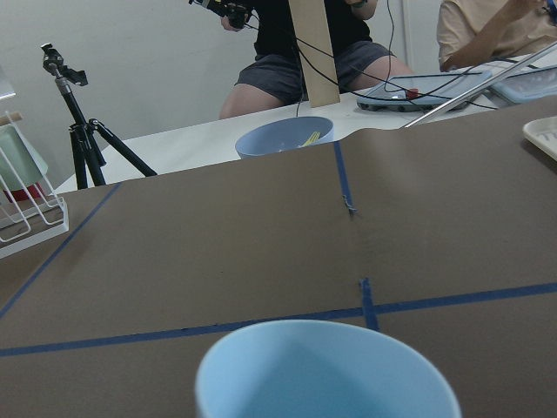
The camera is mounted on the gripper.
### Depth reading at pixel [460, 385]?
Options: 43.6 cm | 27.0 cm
27.0 cm

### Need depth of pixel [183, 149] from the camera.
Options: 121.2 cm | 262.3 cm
121.2 cm

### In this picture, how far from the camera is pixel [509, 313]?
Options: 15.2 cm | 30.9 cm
30.9 cm

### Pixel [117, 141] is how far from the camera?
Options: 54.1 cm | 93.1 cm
93.1 cm

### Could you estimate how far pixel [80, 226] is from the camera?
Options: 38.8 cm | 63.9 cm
63.9 cm

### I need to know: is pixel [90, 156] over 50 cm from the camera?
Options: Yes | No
Yes

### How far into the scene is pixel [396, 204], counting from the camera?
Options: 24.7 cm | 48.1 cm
48.1 cm

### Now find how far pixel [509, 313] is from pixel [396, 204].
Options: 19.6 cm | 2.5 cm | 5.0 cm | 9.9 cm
19.6 cm

